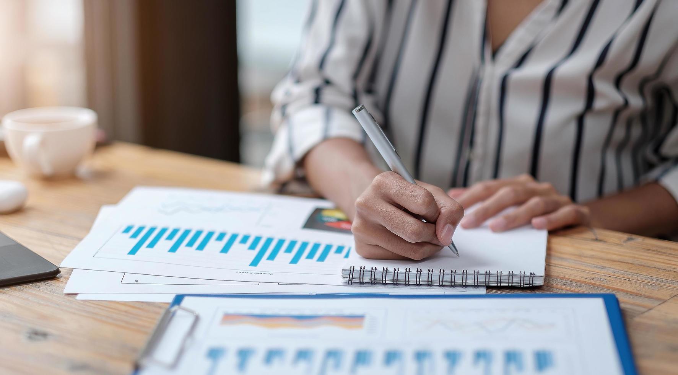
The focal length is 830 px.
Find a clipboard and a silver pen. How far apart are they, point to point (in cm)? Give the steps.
Clipboard: at (195, 317), depth ≈ 54.7 cm
Silver pen: at (386, 149), depth ≈ 64.5 cm
Difference across the image ≈ 17.5 cm
Depth difference = 64.5 - 54.7 = 9.8 cm
Total distance = √(difference across the image² + depth difference²) = √(17.5² + 9.8²) = 20.1 cm
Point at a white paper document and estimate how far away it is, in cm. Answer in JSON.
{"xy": [391, 336], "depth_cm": 52.6}
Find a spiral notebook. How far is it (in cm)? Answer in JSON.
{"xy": [470, 266], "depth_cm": 61.7}
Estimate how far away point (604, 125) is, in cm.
88.7
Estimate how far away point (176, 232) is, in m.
0.689
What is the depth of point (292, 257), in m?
0.649
